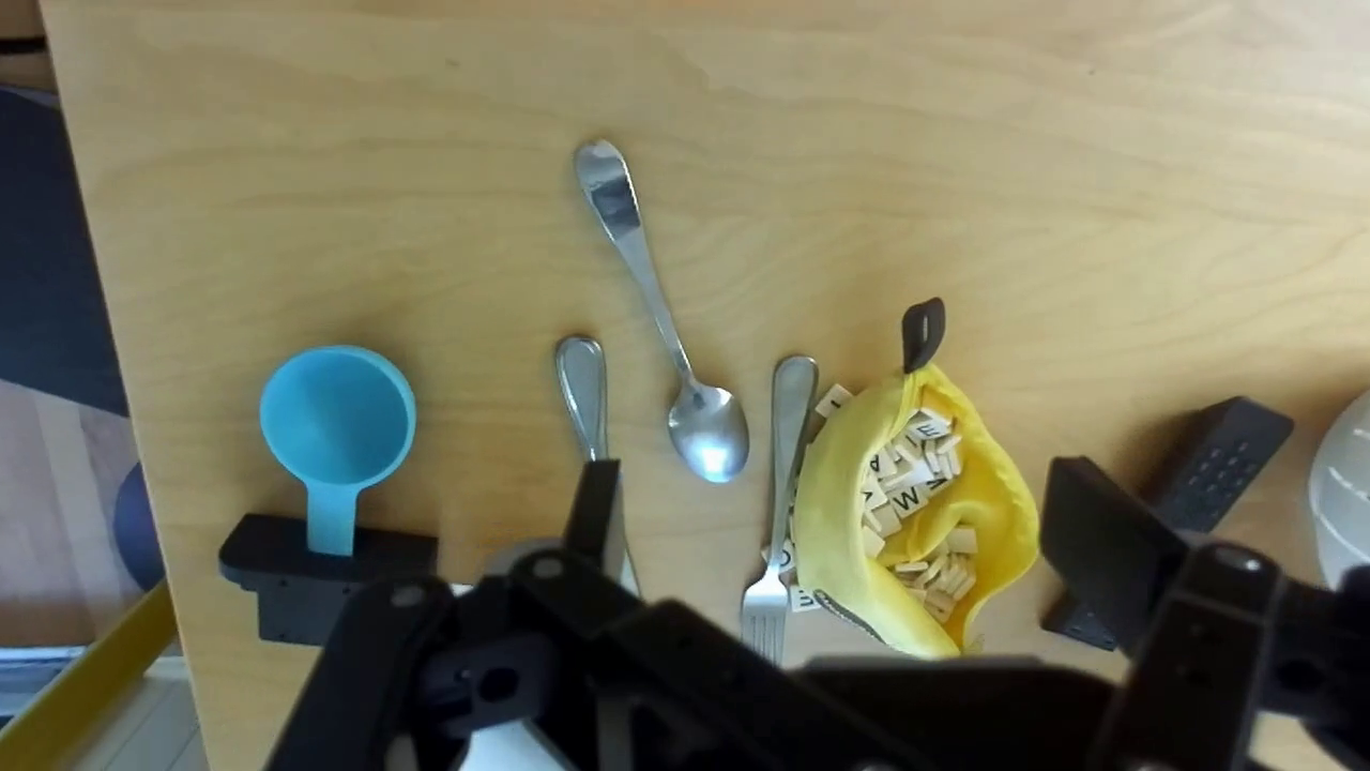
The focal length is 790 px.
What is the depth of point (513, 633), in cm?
11.1
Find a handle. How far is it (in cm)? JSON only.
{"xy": [796, 371], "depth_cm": 42.7}
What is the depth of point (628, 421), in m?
0.433
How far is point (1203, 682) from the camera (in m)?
0.084
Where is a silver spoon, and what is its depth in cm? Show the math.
Position in the image: (706, 421)
Edge pixels: (603, 140), (727, 481)
Apparent size = √((727 − 603)² + (481 − 140)²) = 363 px
Real size ≈ 19.3 cm
Depth = focal length × real size / apparent size = 790 × 19.3 / 363 = 42.0 cm
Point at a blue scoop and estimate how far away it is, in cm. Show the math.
Position in the image: (339, 419)
Edge pixels: (287, 469), (415, 417)
Apparent size = √((415 − 287)² + (469 − 417)²) = 138 px
Real size ≈ 6.7 cm
Depth = focal length × real size / apparent size = 790 × 6.7 / 138 = 38.4 cm
